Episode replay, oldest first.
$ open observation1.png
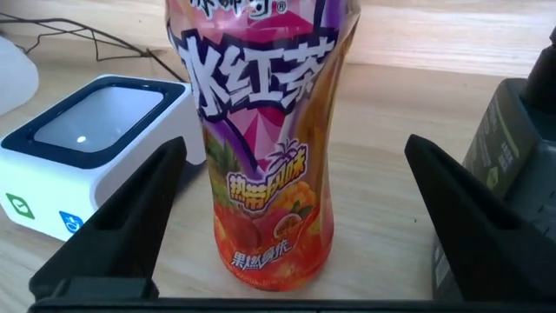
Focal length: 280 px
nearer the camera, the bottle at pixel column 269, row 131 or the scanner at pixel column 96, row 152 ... the bottle
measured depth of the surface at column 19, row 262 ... 17.0 centimeters
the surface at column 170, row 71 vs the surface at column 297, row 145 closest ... the surface at column 297, row 145
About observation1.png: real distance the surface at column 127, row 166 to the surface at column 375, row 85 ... 28.0 centimeters
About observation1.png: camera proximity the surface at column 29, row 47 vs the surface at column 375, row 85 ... the surface at column 375, row 85
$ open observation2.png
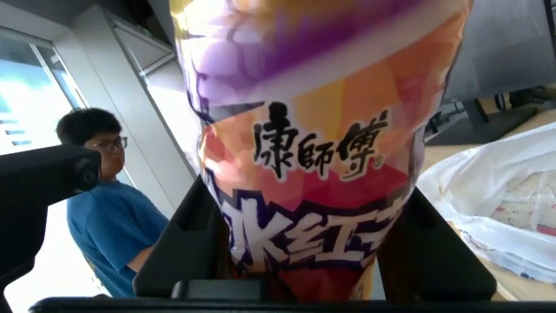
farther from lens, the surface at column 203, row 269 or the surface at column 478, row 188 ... the surface at column 478, row 188
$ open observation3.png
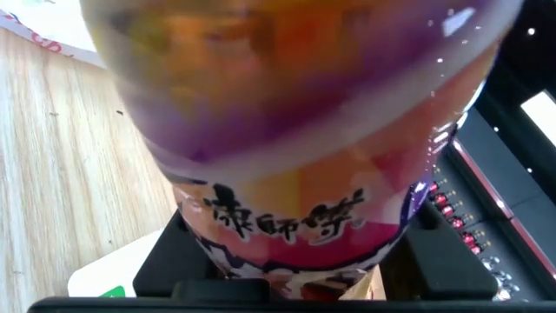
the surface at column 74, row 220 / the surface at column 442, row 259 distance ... 18.0 centimeters
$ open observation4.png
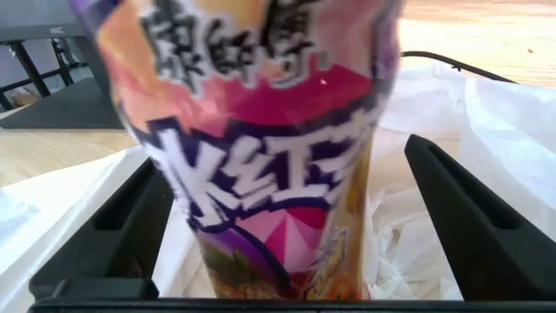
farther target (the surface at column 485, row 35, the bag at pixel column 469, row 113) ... the surface at column 485, row 35
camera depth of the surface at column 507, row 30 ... 29.1 centimeters
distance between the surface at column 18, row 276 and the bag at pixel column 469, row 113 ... 19.8 centimeters
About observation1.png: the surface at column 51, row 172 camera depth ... 14.5 centimeters
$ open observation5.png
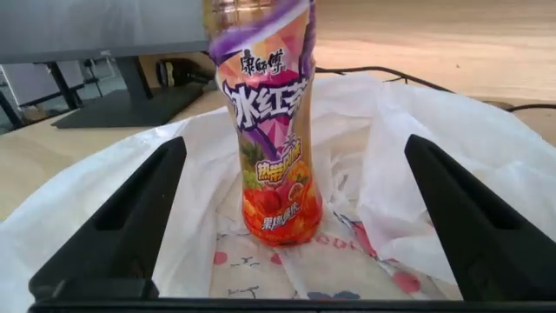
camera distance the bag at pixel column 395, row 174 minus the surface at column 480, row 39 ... -16.5 centimeters
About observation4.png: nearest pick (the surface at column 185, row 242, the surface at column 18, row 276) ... the surface at column 18, row 276
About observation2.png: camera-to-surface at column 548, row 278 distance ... 30.6 centimeters
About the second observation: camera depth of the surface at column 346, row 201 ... 6.4 centimeters
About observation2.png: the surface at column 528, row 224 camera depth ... 39.3 centimeters
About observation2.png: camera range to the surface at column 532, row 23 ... 57.9 centimeters
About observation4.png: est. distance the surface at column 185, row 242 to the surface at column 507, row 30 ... 36.9 centimeters
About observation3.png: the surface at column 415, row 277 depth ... 6.9 centimeters
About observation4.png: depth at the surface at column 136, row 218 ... 7.7 centimeters
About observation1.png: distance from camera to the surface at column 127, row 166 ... 15.5 centimeters
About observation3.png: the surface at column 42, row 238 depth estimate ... 14.1 centimeters
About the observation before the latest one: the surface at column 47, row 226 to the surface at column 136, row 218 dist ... 5.0 centimeters
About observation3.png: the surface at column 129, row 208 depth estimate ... 19.9 centimeters
